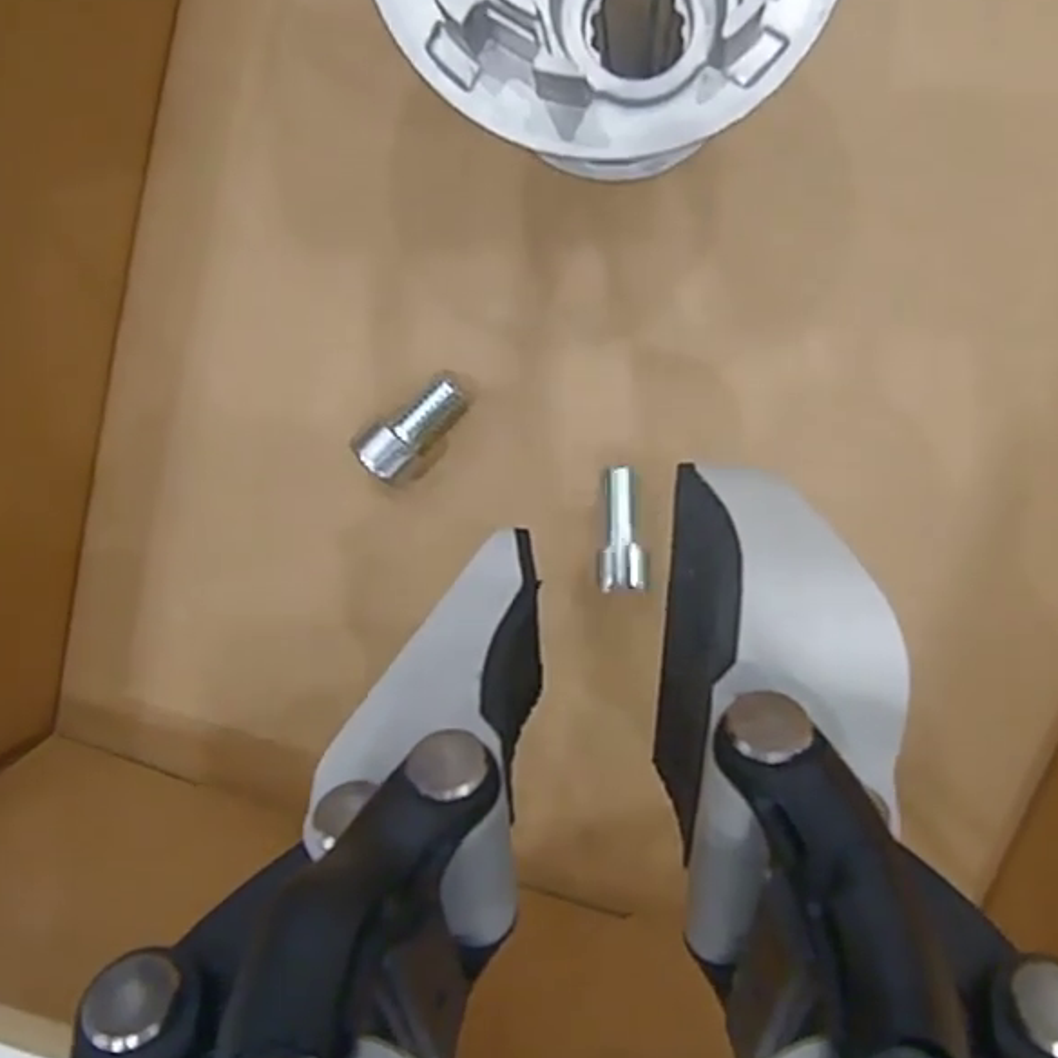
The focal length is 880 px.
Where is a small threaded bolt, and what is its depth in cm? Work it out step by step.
Location: (395, 452)
Edge pixels: (368, 468), (468, 393)
Size in the image = sqrt((468 - 368)^2 + (468 - 393)^2) = 125 px
True size ≈ 2.3 cm
Distance from the camera = focal length * true size / size in the image = 880 * 2.3 / 125 = 16.2 cm
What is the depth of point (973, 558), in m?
0.184
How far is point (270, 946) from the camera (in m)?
0.068
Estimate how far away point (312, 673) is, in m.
0.184
